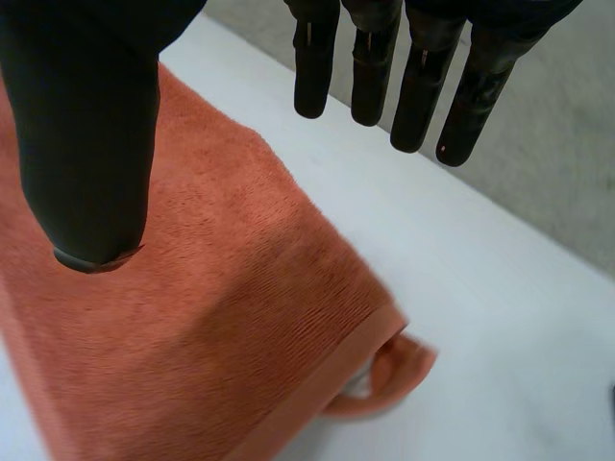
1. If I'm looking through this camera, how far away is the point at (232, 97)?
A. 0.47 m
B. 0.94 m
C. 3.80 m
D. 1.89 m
A
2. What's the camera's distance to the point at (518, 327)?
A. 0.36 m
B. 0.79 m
A
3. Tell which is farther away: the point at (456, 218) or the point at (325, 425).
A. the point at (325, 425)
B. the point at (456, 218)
B
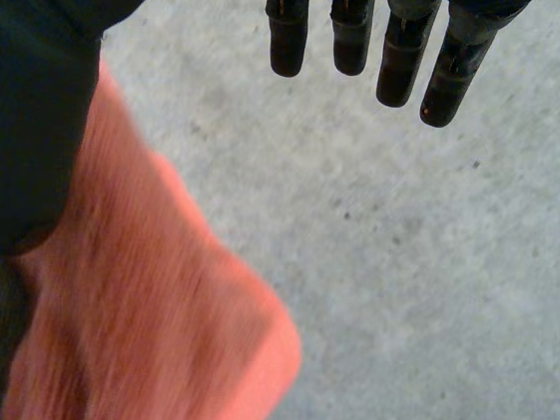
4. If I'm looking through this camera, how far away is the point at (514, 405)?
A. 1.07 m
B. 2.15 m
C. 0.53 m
C
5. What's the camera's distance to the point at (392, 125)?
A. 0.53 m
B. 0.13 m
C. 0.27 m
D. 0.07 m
A
